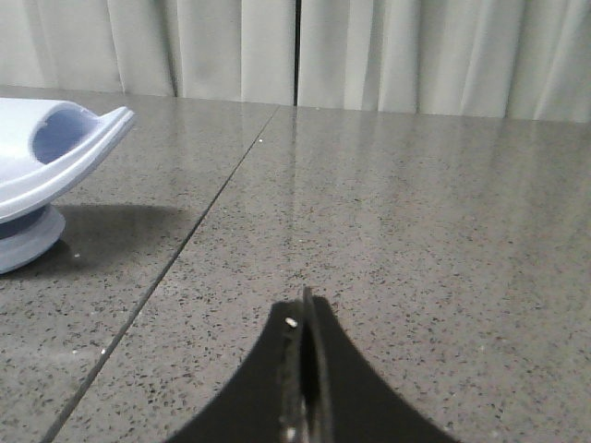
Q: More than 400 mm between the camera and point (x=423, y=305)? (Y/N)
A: N.
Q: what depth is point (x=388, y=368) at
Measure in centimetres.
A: Its depth is about 22.2 cm.
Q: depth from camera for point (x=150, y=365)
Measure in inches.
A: About 8.6 in from the camera.
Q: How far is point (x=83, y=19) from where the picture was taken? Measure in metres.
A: Estimated at 0.720 m.
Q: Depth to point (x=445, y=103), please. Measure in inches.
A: Somewhere near 27.5 in.
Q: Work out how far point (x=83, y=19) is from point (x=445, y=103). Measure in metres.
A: It's about 0.578 m.
